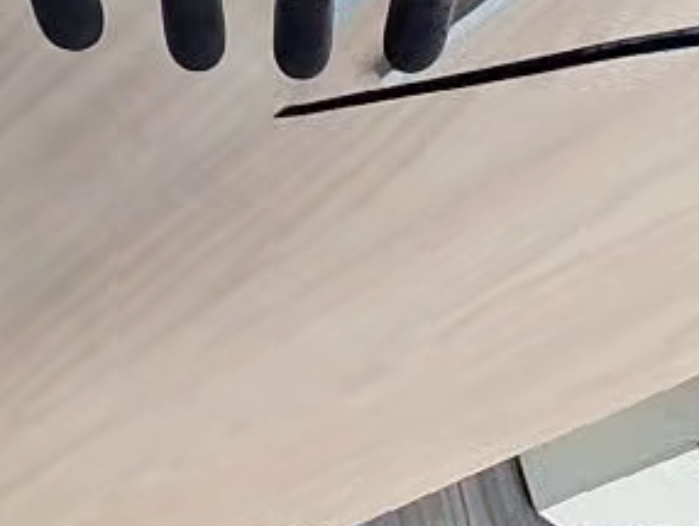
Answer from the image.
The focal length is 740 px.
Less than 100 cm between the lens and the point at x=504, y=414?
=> Yes
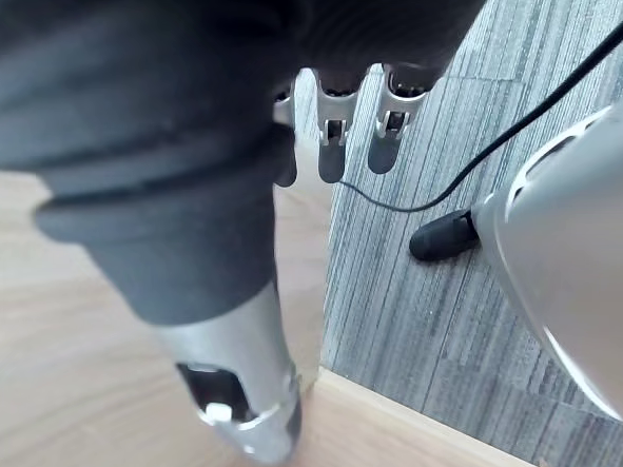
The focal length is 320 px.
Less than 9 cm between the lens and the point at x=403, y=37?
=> Yes
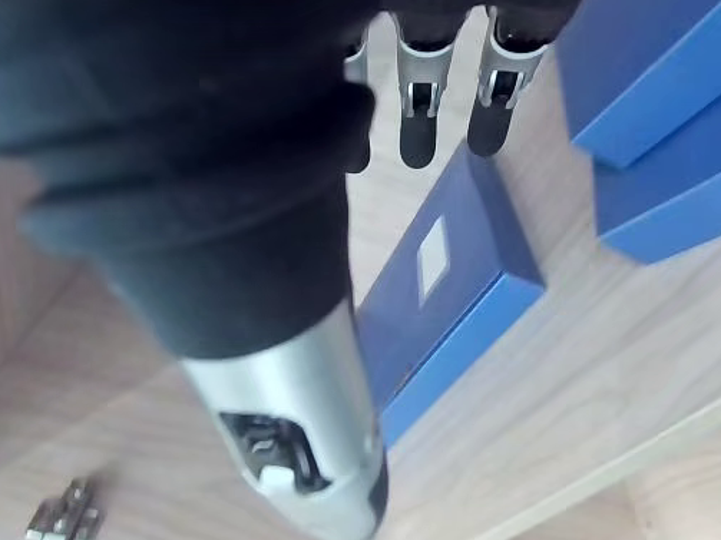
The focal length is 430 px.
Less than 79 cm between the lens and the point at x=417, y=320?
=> Yes
